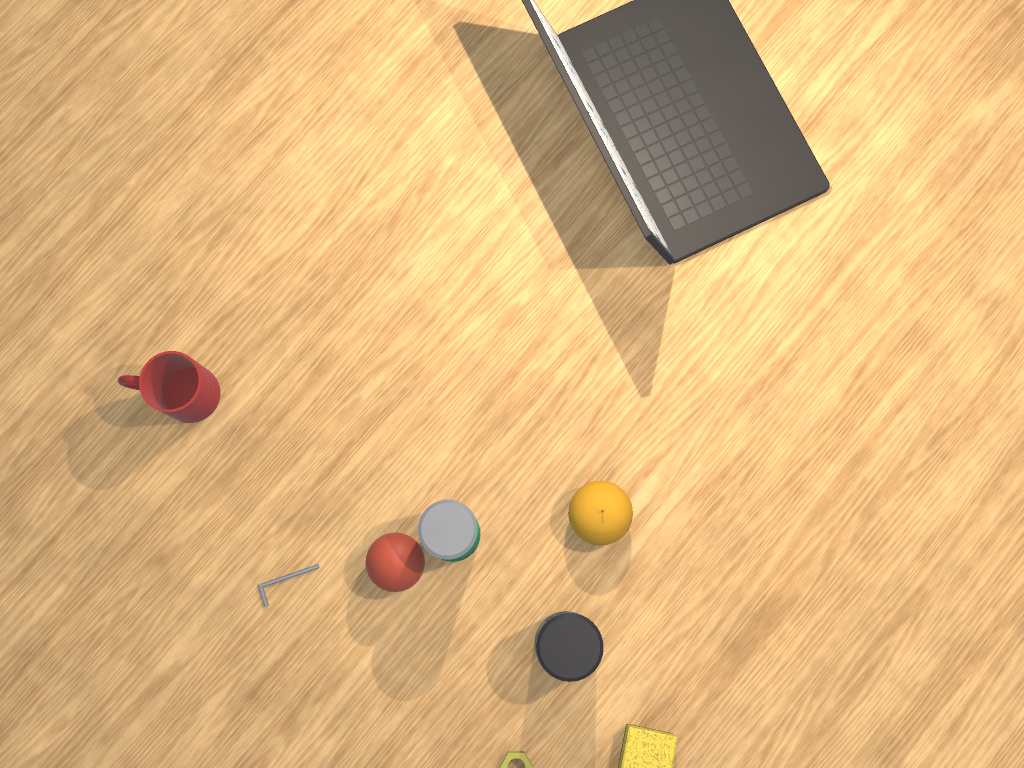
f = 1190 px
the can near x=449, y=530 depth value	1.31 m
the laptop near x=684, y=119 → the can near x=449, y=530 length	0.61 m
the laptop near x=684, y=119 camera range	1.50 m
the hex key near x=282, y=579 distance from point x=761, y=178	0.77 m
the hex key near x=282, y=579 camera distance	1.41 m
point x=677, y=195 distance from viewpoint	1.48 m
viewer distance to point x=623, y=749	1.36 m
